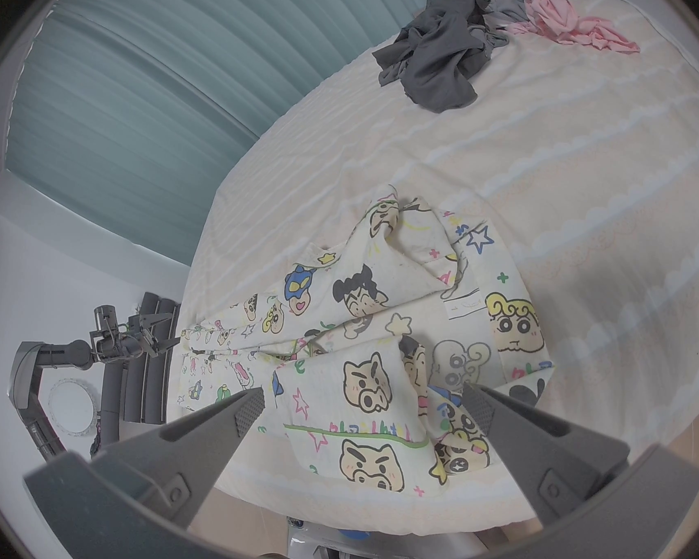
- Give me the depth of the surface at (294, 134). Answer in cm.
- I'd estimate 62.0 centimetres.
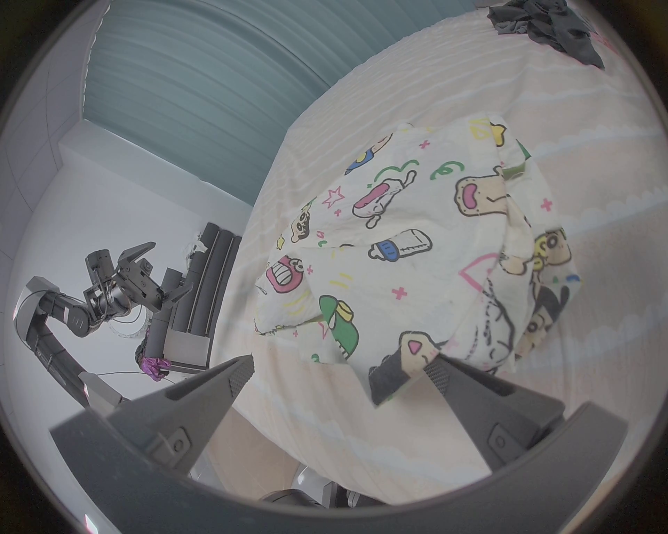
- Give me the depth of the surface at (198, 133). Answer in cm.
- I'd estimate 122.1 centimetres.
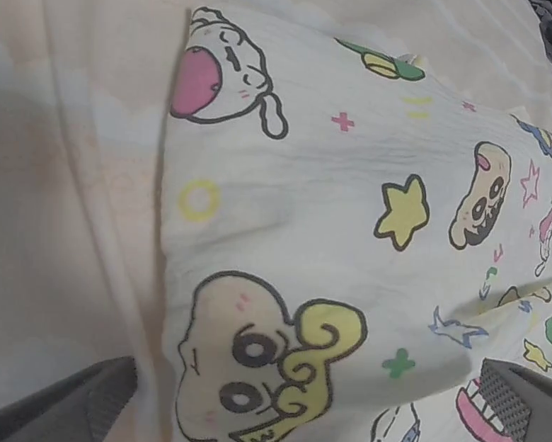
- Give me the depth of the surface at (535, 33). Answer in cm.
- I'd estimate 46.1 centimetres.
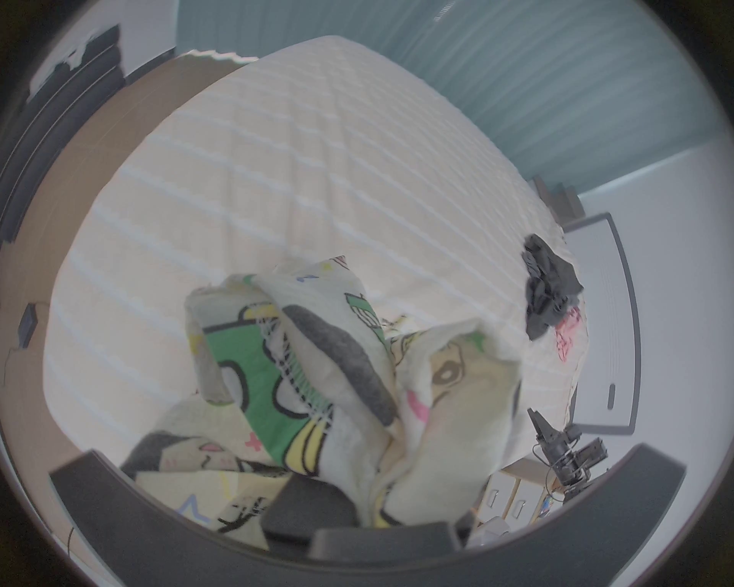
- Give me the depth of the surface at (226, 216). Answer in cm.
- I'd estimate 21.9 centimetres.
